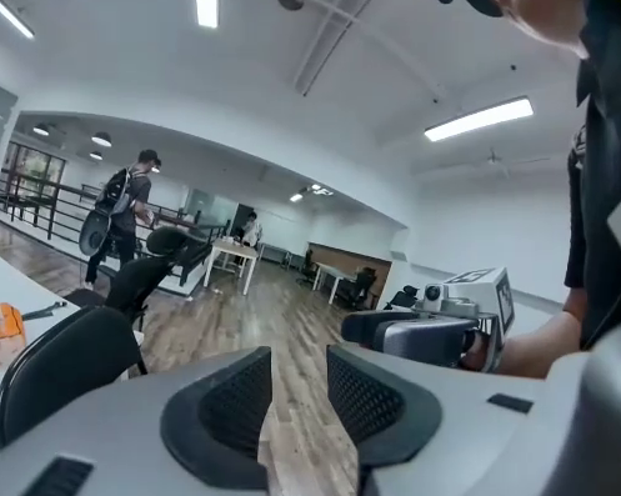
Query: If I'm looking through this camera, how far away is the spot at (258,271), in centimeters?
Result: The spot at (258,271) lies at roughly 535.2 cm from the camera.
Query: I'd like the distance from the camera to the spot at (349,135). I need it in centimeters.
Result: The spot at (349,135) lies at roughly 280.6 cm from the camera.
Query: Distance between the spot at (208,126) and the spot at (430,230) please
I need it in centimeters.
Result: The segment joining the spot at (208,126) and the spot at (430,230) has a length of 388.6 cm.
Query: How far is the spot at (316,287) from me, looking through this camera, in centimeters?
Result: The spot at (316,287) lies at roughly 558.7 cm from the camera.
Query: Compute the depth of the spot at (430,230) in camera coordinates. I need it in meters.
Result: Along the camera's viewing axis, the spot at (430,230) is 3.129 m out.
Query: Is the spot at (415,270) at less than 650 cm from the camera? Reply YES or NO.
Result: YES
